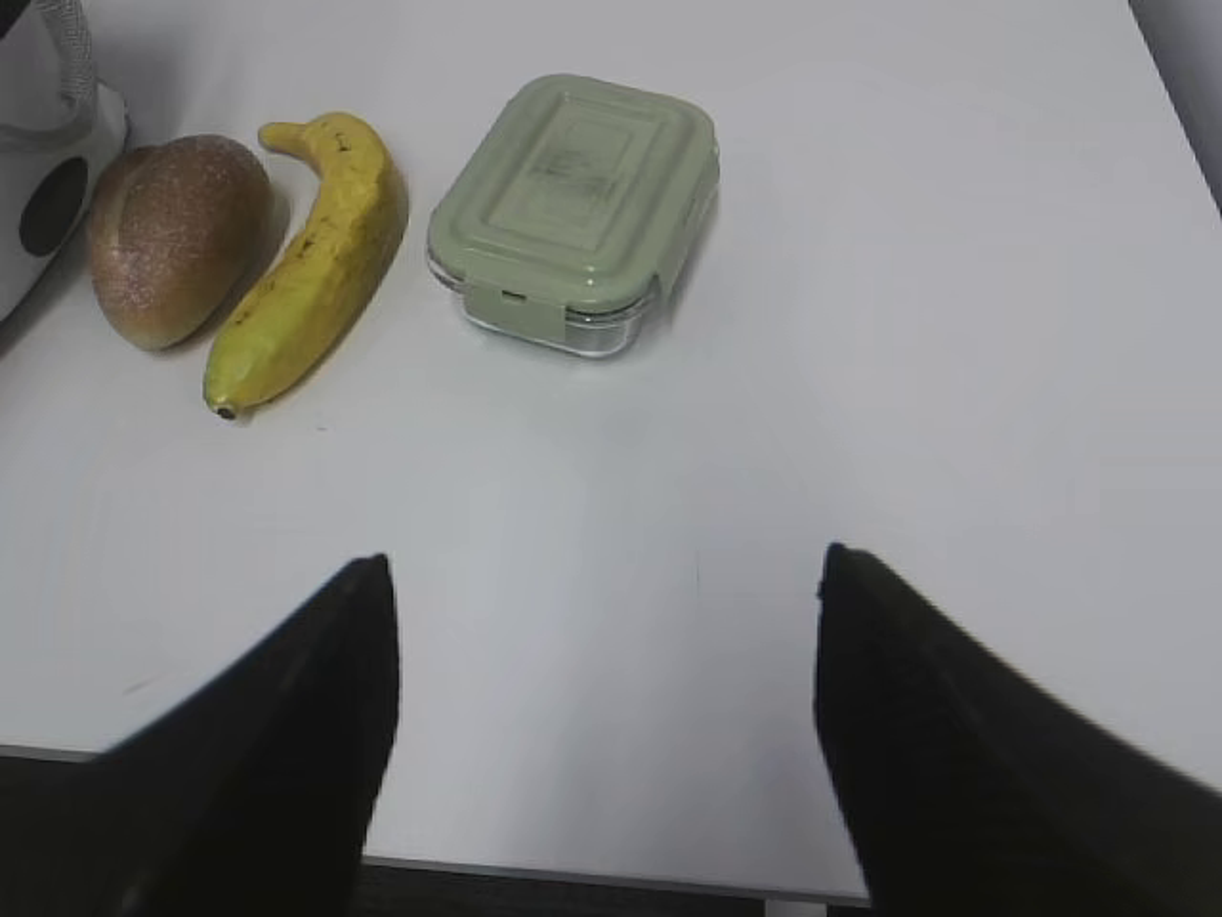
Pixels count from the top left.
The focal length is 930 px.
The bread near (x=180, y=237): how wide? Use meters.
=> 0.100 m or so.
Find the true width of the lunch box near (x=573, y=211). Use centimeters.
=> The lunch box near (x=573, y=211): about 11.1 cm.
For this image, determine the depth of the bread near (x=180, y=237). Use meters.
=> It's 0.401 m away.
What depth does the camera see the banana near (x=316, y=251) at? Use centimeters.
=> 42.0 cm or so.
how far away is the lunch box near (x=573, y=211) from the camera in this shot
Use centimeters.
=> That's 40.5 cm.
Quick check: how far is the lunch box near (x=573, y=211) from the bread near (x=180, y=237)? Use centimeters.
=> It comes to 16.7 cm.
